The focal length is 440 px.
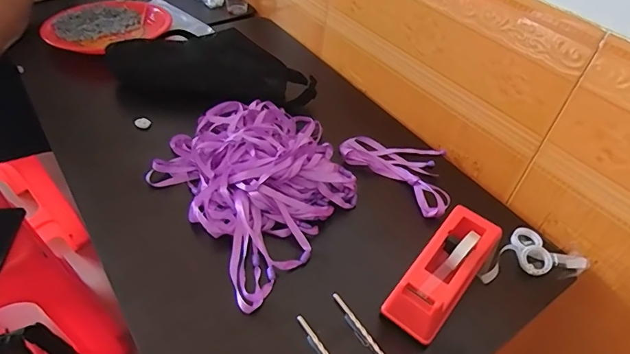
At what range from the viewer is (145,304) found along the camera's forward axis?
0.49 meters

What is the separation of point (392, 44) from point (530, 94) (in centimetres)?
25.1

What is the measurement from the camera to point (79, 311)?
3.514 ft

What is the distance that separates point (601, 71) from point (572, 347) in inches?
16.54

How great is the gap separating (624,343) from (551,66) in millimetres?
383

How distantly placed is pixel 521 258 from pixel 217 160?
0.42 meters

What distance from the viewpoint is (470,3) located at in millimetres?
576

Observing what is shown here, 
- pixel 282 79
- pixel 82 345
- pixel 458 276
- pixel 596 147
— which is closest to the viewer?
pixel 458 276

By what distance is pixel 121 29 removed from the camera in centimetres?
94.6

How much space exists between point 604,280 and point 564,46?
31.0 cm

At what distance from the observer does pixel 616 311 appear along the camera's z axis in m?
0.57

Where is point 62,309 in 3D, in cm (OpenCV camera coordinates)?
(-57.6, 30.3, 99.4)

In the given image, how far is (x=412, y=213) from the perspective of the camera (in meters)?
0.59

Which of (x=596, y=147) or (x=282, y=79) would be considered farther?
(x=282, y=79)

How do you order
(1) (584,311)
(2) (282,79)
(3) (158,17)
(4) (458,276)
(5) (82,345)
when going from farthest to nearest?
(5) (82,345) > (3) (158,17) > (2) (282,79) > (1) (584,311) > (4) (458,276)

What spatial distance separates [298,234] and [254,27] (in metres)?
0.68

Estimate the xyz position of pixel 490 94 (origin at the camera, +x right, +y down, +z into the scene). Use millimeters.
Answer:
(244, -115, 607)

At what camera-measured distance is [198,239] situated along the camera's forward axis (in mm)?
555

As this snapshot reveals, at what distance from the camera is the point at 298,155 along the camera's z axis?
594mm

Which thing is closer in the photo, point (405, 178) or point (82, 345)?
point (405, 178)

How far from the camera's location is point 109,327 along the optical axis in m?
1.20

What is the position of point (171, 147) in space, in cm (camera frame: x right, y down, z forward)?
(-21.5, -4.4, 65.2)

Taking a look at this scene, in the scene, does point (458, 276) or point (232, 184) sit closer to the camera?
point (458, 276)
